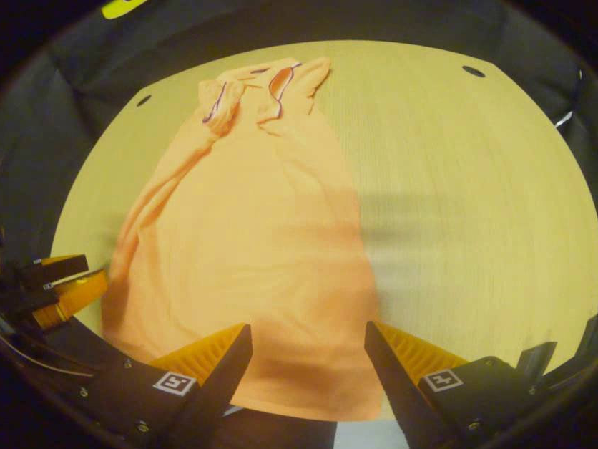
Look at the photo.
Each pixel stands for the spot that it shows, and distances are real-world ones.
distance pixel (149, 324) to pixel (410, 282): 0.267 meters.
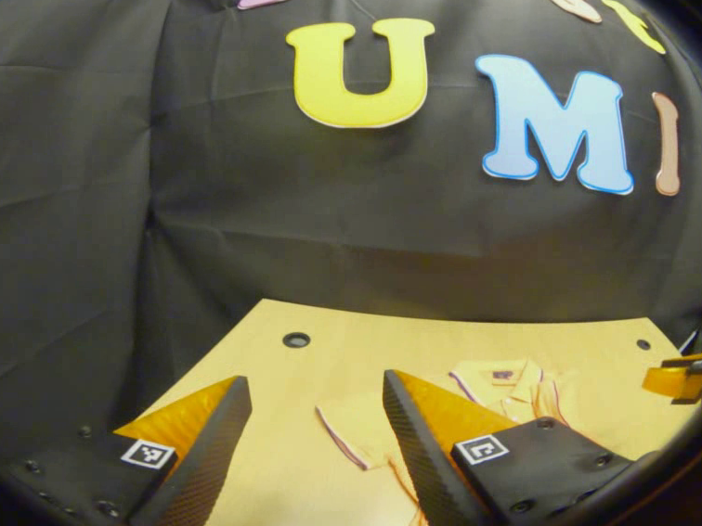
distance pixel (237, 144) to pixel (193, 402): 0.684 meters.
